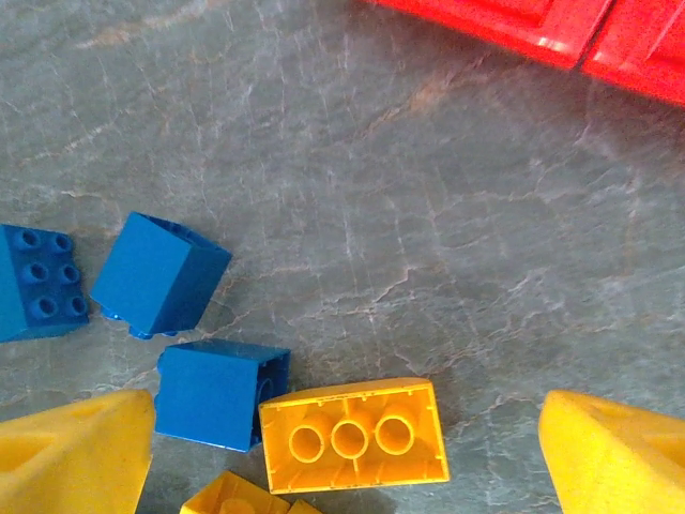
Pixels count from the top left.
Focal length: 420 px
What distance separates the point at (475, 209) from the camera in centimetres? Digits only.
16.4
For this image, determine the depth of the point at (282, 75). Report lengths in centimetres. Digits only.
18.9
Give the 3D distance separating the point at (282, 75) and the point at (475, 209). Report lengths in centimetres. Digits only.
10.5
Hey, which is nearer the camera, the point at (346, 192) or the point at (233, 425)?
point at (233, 425)
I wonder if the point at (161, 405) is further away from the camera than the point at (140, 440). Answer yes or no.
Yes.
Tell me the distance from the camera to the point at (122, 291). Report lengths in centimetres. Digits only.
16.1
